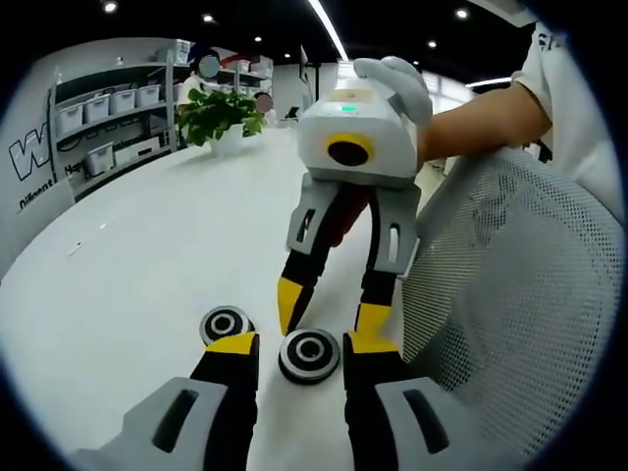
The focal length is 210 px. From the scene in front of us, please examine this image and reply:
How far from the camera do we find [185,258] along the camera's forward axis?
0.765ft

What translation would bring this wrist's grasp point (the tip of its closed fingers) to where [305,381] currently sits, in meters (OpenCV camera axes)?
(-0.006, 0.045, 0.011)

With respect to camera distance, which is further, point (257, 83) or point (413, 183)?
point (257, 83)

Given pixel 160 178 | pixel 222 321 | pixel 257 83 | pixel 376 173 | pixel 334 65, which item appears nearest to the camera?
pixel 376 173

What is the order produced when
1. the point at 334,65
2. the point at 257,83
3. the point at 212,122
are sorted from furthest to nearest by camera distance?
the point at 334,65 > the point at 257,83 > the point at 212,122

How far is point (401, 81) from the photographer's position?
0.264ft

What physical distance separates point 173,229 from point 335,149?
304 mm

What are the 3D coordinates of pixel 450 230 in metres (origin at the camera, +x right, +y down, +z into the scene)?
(0.160, -0.011, 0.195)

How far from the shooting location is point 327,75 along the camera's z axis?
171.32 inches

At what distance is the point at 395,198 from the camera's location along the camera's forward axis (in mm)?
134

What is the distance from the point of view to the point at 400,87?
3.23 inches

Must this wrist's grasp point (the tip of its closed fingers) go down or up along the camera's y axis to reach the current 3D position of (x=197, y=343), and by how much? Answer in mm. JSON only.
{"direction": "down", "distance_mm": 31}

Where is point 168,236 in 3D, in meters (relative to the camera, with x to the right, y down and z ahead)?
(-0.221, -0.004, 0.271)

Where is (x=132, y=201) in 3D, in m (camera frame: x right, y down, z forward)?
(-0.471, -0.102, 0.398)

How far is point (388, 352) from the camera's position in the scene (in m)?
0.08

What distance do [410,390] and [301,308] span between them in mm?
115

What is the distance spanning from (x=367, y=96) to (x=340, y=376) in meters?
0.18

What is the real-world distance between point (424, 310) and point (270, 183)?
1.291 feet

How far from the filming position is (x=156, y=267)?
0.21 metres

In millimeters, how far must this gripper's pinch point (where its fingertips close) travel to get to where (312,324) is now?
57

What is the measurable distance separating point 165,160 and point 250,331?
3.570 ft

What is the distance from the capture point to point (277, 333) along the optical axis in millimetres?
161

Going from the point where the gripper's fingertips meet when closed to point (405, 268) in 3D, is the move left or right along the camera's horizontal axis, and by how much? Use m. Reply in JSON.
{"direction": "right", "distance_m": 0.061}

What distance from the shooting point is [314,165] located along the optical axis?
131 mm

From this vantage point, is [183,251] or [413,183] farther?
[183,251]

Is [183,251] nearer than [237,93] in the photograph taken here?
Yes

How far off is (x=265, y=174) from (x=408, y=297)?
45.0cm
